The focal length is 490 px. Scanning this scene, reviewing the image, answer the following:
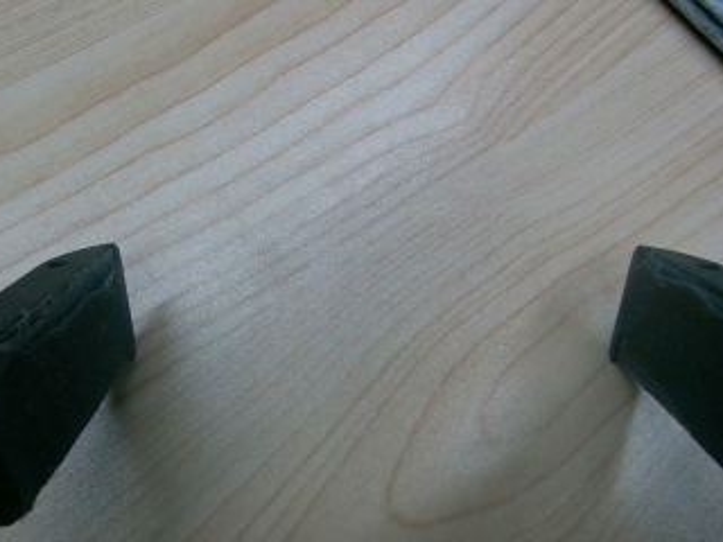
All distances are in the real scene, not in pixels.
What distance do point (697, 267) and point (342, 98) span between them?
82mm

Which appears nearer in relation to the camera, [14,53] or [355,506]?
[355,506]

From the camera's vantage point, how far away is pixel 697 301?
0.232 feet

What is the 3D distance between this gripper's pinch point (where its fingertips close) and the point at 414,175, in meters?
0.025

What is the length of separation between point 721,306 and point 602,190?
0.172 ft

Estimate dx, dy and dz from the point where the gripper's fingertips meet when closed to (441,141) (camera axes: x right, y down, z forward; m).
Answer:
(0.015, -0.033, 0.005)

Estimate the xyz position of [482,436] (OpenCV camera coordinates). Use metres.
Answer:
(0.022, 0.030, 0.091)

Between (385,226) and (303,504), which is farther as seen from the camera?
(385,226)

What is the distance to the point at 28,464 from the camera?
58 mm

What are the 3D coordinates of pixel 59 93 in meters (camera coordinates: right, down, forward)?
(-0.074, -0.044, 0.116)

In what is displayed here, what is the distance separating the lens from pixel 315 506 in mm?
84

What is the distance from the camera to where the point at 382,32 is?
0.130m

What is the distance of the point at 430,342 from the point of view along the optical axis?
0.320 feet

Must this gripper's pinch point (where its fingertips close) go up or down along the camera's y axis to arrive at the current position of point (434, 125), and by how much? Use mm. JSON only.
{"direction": "up", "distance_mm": 37}

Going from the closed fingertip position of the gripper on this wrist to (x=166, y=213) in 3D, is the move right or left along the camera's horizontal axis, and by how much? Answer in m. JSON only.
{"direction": "left", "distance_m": 0.046}

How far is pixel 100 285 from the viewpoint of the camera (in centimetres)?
7.4

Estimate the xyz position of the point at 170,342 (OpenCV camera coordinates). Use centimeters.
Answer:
(-3.7, 1.4, 9.4)

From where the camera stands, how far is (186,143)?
0.368ft

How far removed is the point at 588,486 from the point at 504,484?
1.5 cm

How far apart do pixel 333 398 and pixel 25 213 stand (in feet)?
0.256

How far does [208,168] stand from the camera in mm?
110

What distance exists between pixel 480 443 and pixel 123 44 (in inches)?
5.02

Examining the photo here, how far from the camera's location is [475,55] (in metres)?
0.128

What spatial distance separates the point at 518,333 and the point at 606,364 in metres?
0.018
